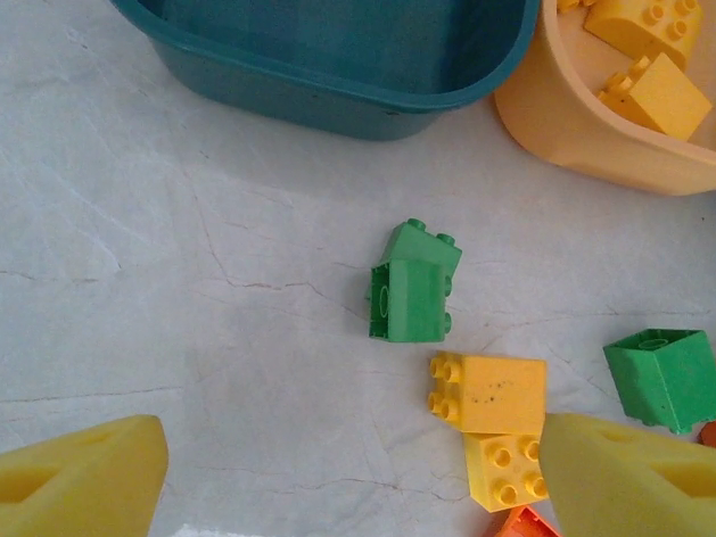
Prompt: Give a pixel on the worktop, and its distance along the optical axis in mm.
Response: <163, 281>, 195 millimeters

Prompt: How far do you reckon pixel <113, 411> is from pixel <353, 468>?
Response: About 108 millimeters.

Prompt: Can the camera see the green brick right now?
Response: Yes.

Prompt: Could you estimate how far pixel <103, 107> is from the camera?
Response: About 197 millimeters.

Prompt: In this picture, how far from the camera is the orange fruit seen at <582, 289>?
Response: Not in frame.

